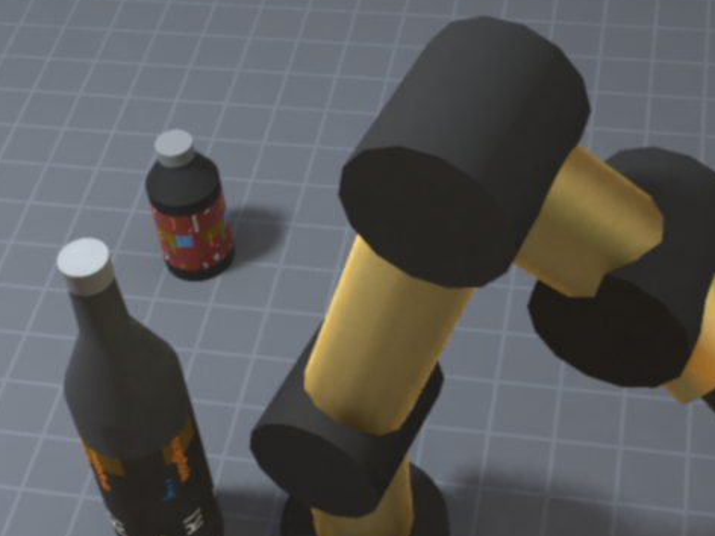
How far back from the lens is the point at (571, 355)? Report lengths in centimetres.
80.5 centimetres.
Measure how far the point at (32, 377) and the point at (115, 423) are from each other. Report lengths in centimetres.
29.4 centimetres.
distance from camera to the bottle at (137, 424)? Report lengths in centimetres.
91.2 centimetres.
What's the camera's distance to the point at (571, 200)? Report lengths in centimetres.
71.1 centimetres.
